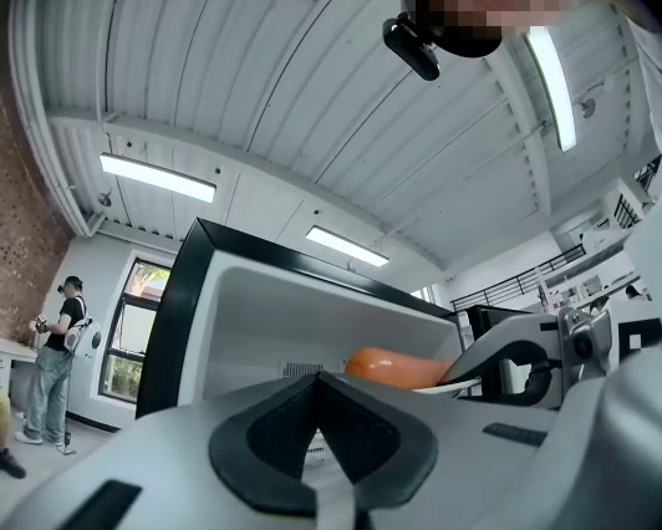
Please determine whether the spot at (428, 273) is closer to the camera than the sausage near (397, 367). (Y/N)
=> N.
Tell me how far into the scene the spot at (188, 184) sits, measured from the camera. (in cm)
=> 132 centimeters.
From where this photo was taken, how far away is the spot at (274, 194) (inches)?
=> 78 inches.
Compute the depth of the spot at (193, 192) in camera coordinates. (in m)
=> 1.39 meters.
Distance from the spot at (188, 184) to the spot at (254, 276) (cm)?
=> 182 centimeters.
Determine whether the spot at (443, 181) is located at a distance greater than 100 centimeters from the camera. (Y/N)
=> Y.
